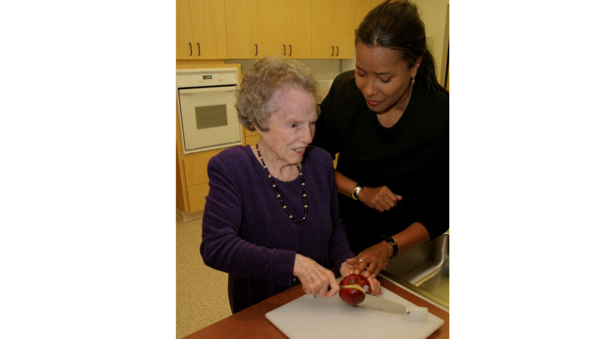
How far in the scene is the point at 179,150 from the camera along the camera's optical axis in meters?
3.52

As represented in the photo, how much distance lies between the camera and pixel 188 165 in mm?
3625

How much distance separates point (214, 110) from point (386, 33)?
2.76 metres

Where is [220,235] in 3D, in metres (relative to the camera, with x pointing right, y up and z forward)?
(-0.22, -0.18, 1.01)

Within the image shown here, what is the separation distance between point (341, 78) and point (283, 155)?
1.84 feet

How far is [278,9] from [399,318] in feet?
12.5

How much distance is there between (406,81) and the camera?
4.11ft

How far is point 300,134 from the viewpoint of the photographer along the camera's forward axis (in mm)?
1098

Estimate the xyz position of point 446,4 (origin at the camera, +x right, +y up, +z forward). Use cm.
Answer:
(175, 198, 445)

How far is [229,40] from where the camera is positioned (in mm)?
3680

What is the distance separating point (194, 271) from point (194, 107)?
4.94 ft

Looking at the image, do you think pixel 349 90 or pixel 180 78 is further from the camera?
pixel 180 78

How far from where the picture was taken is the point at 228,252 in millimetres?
991

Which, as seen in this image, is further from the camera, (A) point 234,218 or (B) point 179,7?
(B) point 179,7

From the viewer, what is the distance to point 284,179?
118 cm

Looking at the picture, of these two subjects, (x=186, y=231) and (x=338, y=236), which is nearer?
(x=338, y=236)

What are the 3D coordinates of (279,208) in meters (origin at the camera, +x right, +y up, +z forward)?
(-0.07, -0.12, 1.13)

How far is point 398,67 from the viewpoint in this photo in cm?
118

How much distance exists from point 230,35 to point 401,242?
10.1 ft

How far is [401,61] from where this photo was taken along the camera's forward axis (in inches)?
46.2

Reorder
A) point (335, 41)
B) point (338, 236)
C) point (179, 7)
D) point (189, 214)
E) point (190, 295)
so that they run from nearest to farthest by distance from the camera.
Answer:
point (338, 236), point (190, 295), point (179, 7), point (189, 214), point (335, 41)

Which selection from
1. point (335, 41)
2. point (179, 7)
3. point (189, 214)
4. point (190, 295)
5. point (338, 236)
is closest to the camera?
point (338, 236)

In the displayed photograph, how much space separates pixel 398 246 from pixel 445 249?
39 centimetres
